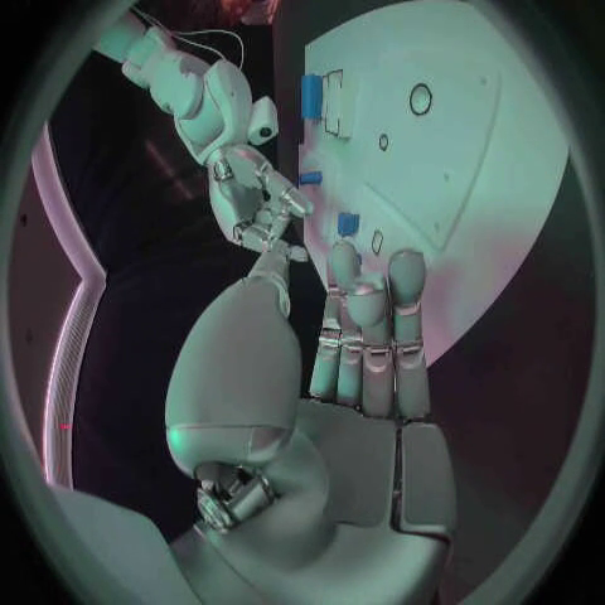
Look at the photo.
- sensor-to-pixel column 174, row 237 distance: 100 centimetres
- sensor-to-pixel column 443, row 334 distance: 12 centimetres
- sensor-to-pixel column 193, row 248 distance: 94 centimetres
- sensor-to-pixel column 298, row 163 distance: 34 centimetres
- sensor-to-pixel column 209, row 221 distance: 102 centimetres
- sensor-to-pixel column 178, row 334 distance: 67 centimetres
